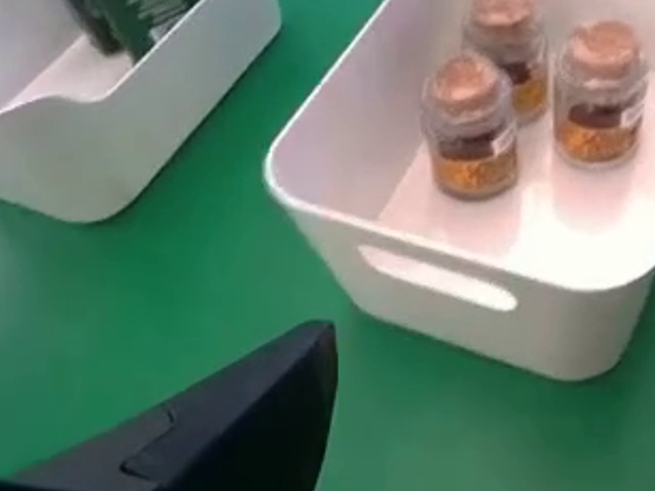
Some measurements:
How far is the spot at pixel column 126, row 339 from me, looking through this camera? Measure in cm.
33 centimeters
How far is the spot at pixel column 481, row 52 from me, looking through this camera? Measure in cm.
31 centimeters
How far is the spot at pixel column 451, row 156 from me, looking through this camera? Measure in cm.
29 centimeters
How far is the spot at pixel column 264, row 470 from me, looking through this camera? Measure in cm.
8 centimeters
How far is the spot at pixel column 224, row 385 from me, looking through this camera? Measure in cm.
8 centimeters
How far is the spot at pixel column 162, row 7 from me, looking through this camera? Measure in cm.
40 centimeters
